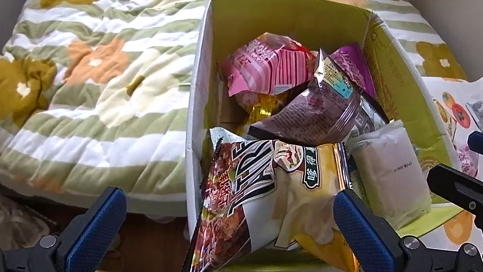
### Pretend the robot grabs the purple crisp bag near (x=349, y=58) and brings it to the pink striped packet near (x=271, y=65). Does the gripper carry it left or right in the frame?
Left

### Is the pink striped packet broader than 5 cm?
Yep

